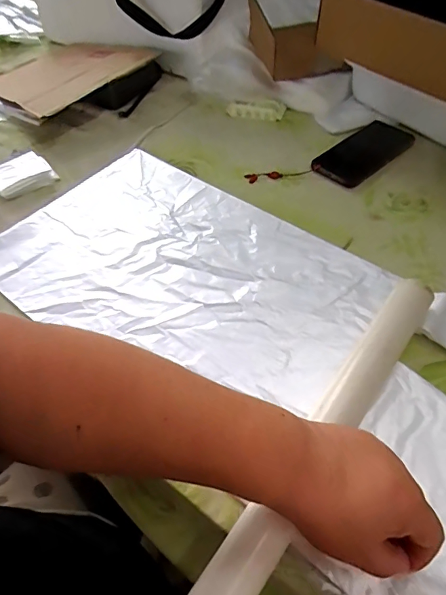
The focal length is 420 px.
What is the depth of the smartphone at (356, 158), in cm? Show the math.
Opposite edges: (326, 178), (401, 129)
Actual size across the line of sight ~ 13.3 cm
Size in pixels = sqrt((401 - 326)**2 + (178 - 129)**2) = 90 px
Distance = focal length * actual size / size in pixels = 420 * 13.3 / 90 = 62.1 cm
